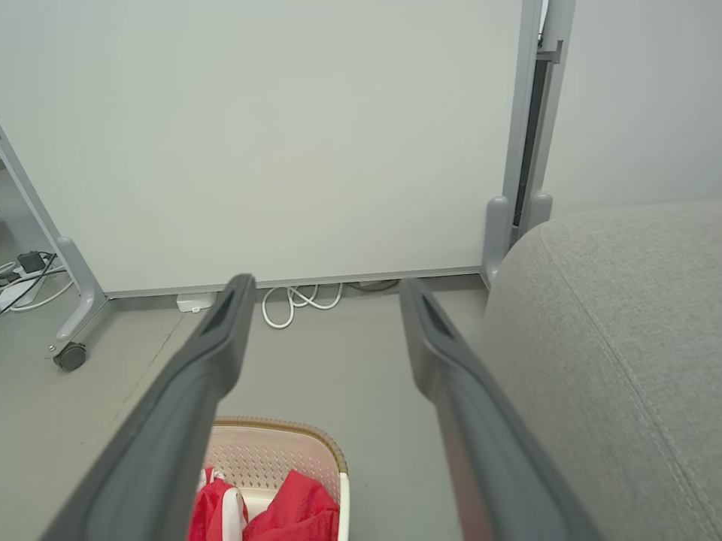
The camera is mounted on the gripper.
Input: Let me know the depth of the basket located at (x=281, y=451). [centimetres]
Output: About 47.8 cm from the camera.
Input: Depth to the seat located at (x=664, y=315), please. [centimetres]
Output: About 29.1 cm from the camera.
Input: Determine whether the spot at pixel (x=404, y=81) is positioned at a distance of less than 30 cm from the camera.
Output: No
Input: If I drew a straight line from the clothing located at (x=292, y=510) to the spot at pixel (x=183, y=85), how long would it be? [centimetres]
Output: Looks like 67.7 cm.
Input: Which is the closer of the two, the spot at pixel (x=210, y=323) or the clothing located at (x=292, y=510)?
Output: That's the spot at pixel (x=210, y=323).
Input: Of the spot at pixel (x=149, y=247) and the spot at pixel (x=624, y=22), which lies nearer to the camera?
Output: The spot at pixel (x=624, y=22), I think.
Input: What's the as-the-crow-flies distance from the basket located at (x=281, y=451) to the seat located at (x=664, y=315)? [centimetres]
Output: Around 43.6 cm, point to point.
